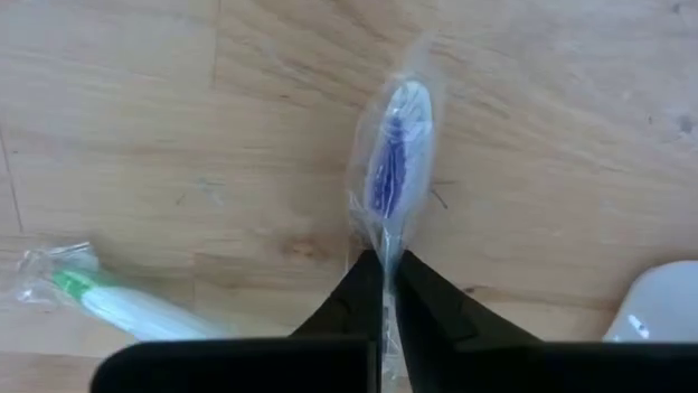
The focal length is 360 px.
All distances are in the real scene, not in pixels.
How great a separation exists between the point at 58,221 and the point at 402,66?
0.295 feet

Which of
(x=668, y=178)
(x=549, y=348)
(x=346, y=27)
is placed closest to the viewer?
(x=549, y=348)

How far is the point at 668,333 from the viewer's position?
11.0 cm

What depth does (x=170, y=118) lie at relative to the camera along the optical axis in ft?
0.26

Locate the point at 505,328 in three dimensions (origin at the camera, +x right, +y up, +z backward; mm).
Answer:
(27, -23, -62)

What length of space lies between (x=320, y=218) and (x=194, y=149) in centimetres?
3.3

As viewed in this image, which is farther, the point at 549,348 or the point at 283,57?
the point at 283,57

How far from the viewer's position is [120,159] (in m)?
0.08

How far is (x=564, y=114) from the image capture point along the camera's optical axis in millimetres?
82

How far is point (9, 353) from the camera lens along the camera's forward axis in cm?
10.3

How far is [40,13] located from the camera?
70mm

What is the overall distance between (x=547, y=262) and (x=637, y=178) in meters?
0.03

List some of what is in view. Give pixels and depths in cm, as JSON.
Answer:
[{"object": "wrapped blue toothbrush", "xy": [389, 172], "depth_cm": 8.5}]

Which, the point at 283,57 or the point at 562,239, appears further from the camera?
the point at 562,239

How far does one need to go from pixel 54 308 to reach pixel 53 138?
4.7 centimetres

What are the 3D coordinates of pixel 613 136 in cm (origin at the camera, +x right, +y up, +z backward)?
(6.2, 1.4, -8.3)

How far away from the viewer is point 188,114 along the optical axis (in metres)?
0.08

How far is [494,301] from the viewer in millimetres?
104
